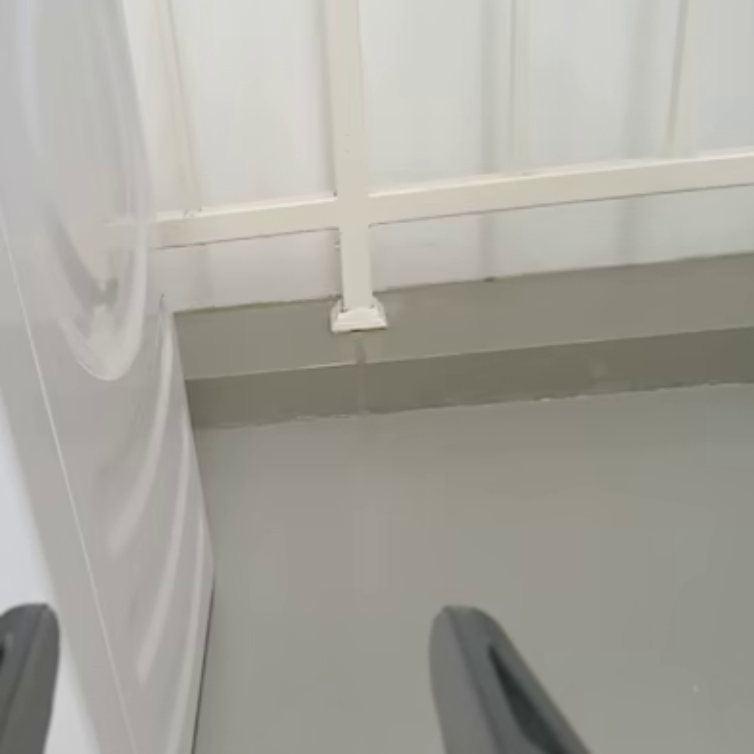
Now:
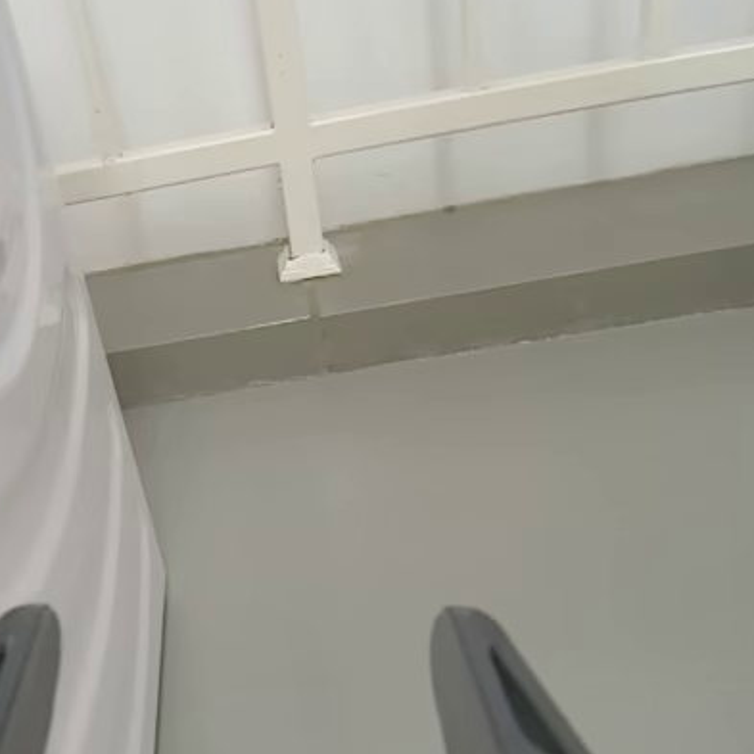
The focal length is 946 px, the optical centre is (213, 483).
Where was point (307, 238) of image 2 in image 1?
[359, 295]
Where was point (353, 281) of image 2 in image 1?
[398, 334]
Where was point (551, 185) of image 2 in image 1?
[585, 264]
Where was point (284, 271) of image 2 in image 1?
[336, 322]
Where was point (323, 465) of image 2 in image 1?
[360, 490]
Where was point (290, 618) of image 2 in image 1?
[322, 613]
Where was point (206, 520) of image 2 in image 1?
[253, 529]
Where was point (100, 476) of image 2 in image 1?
[175, 467]
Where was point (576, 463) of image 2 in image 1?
[585, 503]
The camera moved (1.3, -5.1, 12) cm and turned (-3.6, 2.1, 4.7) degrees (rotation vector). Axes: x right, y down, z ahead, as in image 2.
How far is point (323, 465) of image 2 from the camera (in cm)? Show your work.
In image 1: (360, 490)
Lens distortion: small
With the camera's turn undone = (360, 490) rotated by (3.6, -2.1, -4.7) degrees = (323, 420)
Disparity in y = 420 − 465 = -45 px
Pixels from centre = 420 − 483 = -63 px
Depth = (focal length × move down − pixels from centre × move ahead) / disparity = (946 × (-5.1) − (-63) × 12) / (-45) = (-4824.6 − (-756)) / (-45) = -4068.6 / (-45) = 90.4 cm
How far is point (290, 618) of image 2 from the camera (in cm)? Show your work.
In image 1: (322, 613)
Lens distortion: small
With the camera's turn undone = (322, 613) rotated by (3.6, -2.1, -4.7) degrees = (294, 545)
Disparity in y = 545 − 618 = -73 px
Pixels from centre = 545 − 483 = 62 px
Depth = (focal length × move down − pixels from centre × move ahead) / disparity = (946 × (-5.1) − 62 × 12) / (-73) = (-4824.6 − 744) / (-73) = -5568.6 / (-73) = 76.3 cm
